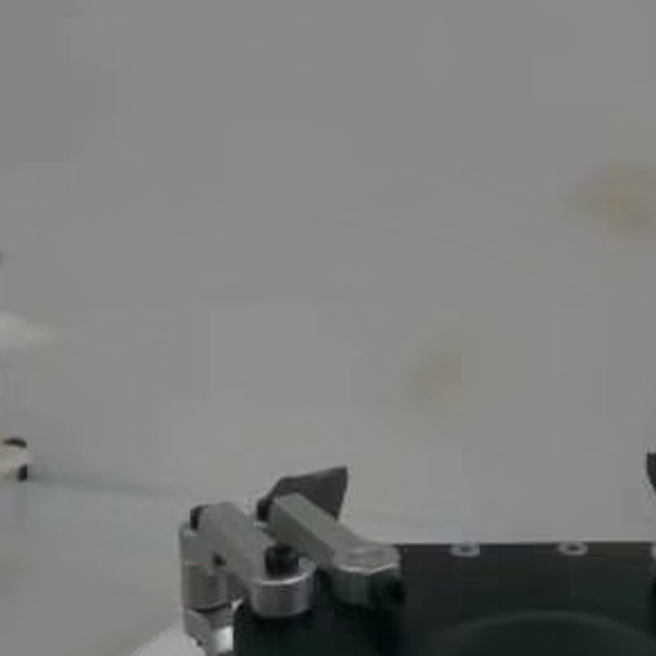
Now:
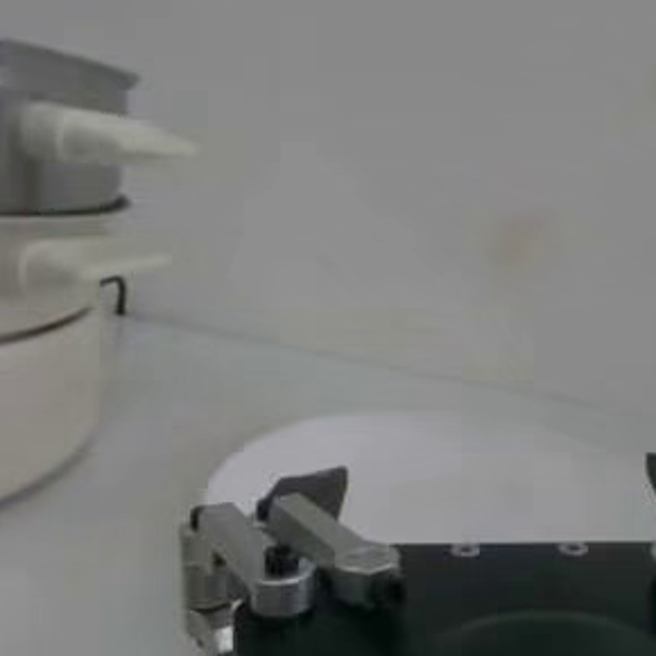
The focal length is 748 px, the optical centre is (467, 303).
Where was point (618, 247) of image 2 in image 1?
[550, 368]
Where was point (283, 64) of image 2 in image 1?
[192, 204]
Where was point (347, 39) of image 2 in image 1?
[256, 176]
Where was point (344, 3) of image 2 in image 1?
[252, 140]
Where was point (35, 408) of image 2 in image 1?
out of view
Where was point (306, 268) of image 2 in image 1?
[225, 412]
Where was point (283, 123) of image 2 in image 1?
[194, 264]
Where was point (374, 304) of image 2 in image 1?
[299, 445]
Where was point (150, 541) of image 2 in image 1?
out of view
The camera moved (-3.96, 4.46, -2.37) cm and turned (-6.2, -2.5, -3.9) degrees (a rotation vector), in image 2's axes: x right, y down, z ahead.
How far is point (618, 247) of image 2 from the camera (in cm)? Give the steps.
Same point in image 1: (550, 368)
Lens distortion: small
Without the rotation = (550, 368) rotated by (6.2, 2.5, 3.9) degrees = (581, 294)
Disparity in y = 294 - 247 = 47 px
Pixels from centre = 294 - 303 = -9 px
Depth = (focal length × move down - pixels from centre × move ahead) / disparity = (748 × 4.46 - (-9) × (-2.37)) / 47 = (3336.08 - 21.33) / 47 = 3314.75 / 47 = 70.5 cm
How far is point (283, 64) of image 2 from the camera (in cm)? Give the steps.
Same point in image 1: (192, 204)
Lens distortion: small
Without the rotation = (192, 204) rotated by (6.2, 2.5, 3.9) degrees = (233, 105)
Disparity in x = 233 - 283 = -50 px
Pixels from centre = 233 - 467 = -234 px
Depth = (focal length × move right - pixels from centre × move ahead) / disparity = (748 × (-3.96) - (-234) × (-2.37)) / (-50) = (-2962.08 - 554.58) / (-50) = -3516.66 / (-50) = 70.3 cm
